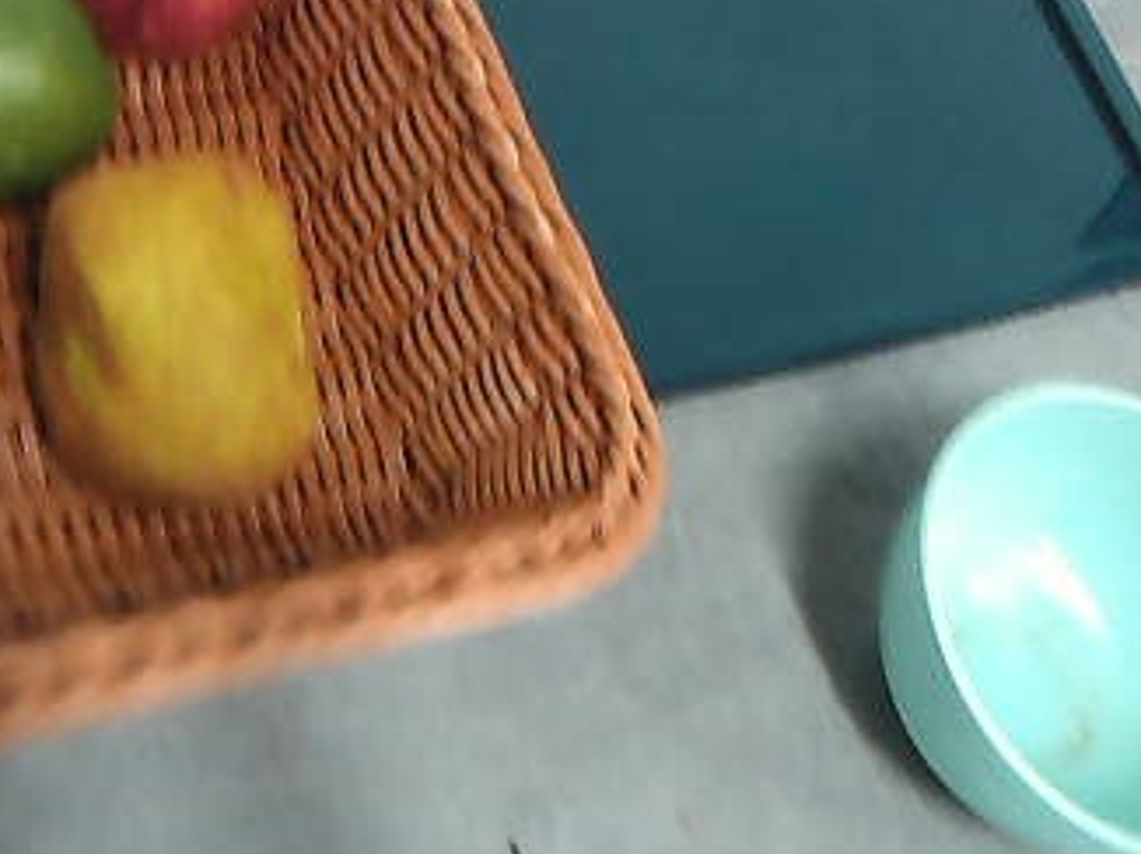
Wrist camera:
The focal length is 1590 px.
The golden fruit measures 54 mm across.
From the viewpoint of this photo, the basket is 346 mm away.
In camera coordinates, the golden fruit has a depth of 307 mm.
